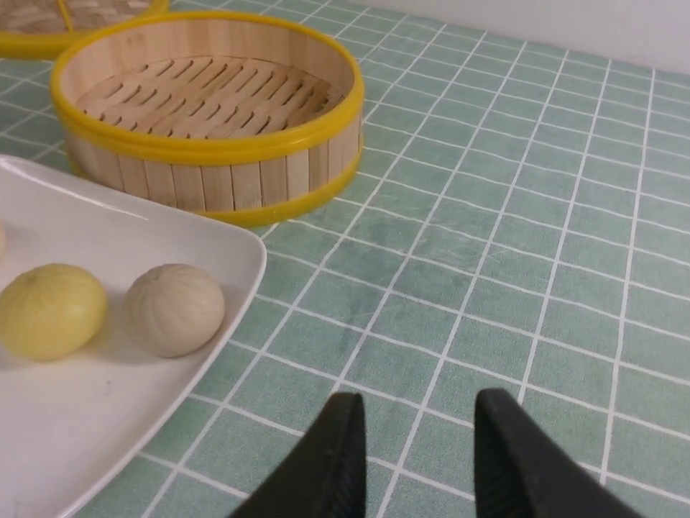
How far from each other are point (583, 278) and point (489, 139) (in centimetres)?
18.3

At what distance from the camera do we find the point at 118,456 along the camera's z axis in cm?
30.3

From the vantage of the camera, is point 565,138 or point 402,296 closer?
point 402,296

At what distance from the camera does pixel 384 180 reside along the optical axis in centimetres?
50.8

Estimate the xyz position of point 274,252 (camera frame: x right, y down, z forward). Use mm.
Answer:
(-47, -4, 436)

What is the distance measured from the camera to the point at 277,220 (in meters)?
0.461

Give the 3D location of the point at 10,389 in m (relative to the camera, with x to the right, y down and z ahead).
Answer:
(-0.167, 0.066, 0.341)

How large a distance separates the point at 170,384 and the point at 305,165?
177 millimetres

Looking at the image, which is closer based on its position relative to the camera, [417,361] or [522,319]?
[417,361]

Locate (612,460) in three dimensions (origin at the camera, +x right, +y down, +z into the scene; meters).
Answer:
(0.136, 0.102, 0.321)

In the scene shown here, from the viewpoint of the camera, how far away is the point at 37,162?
507mm

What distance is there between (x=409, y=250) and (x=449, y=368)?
106 millimetres

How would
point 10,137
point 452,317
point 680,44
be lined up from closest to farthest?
point 452,317
point 10,137
point 680,44

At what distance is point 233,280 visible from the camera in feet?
1.295

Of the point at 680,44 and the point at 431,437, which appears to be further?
the point at 680,44

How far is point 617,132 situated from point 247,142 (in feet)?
1.174

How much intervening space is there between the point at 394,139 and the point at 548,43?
299mm

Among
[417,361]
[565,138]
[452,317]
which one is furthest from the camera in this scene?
[565,138]

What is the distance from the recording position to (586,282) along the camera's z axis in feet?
1.395

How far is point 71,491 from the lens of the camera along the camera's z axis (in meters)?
0.296

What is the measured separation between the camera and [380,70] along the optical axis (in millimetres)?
660

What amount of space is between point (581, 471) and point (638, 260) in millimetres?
401

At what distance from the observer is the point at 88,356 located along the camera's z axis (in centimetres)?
35.8
